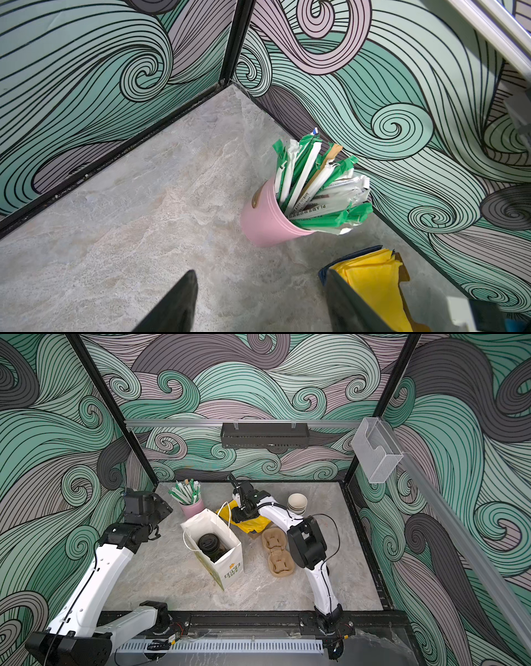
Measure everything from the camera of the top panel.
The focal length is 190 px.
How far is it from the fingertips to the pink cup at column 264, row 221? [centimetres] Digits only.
21.0

